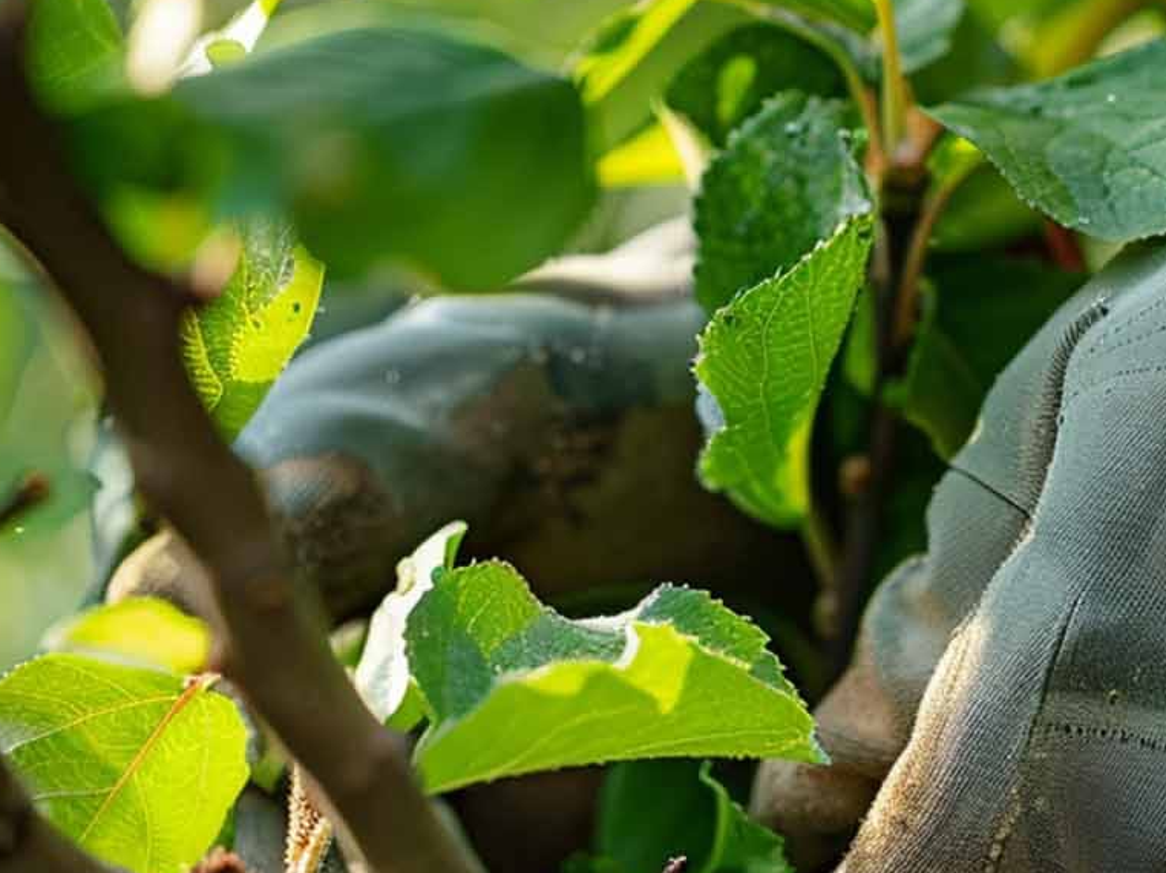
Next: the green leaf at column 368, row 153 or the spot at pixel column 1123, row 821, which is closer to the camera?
green leaf at column 368, row 153
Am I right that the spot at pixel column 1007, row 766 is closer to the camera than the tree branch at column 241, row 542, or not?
no
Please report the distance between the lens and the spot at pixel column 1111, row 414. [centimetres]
71.6
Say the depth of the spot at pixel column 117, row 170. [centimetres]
46.7
